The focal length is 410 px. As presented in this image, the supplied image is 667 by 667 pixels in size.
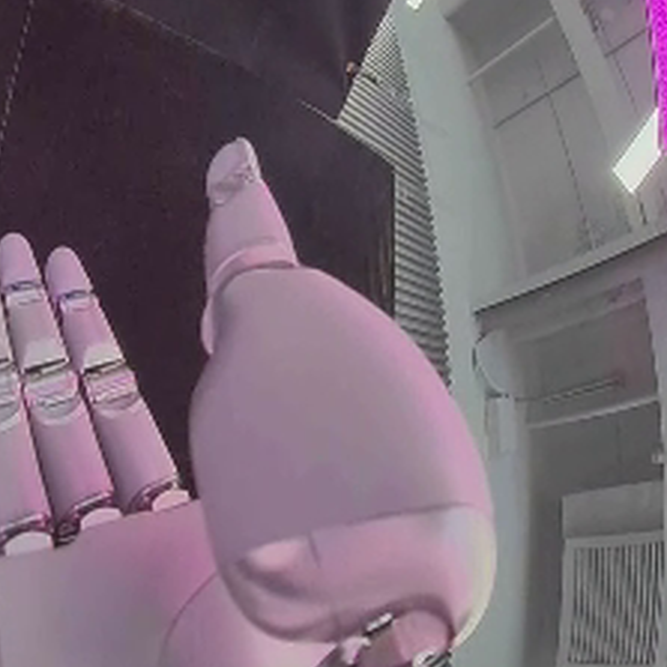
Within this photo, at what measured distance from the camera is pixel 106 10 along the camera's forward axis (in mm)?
635

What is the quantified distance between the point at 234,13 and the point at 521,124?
2042 mm

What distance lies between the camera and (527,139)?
2249mm

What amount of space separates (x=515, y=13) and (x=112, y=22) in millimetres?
2419

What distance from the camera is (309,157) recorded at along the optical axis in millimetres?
1013

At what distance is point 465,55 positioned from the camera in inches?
98.11

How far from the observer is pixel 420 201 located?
1.593 metres

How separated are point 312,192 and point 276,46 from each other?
0.323m

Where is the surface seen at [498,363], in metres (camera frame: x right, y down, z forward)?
(0.757, 0.119, 1.848)

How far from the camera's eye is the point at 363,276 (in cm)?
110.2

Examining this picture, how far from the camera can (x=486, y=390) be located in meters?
1.800

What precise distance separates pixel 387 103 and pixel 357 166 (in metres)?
0.530

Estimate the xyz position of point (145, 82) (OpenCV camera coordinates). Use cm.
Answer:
(-36.3, -41.1, 68.5)

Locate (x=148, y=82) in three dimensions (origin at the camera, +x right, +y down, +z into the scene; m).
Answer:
(-0.359, -0.413, 0.691)

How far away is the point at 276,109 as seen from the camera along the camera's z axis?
3.122 ft

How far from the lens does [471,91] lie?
2.416 m
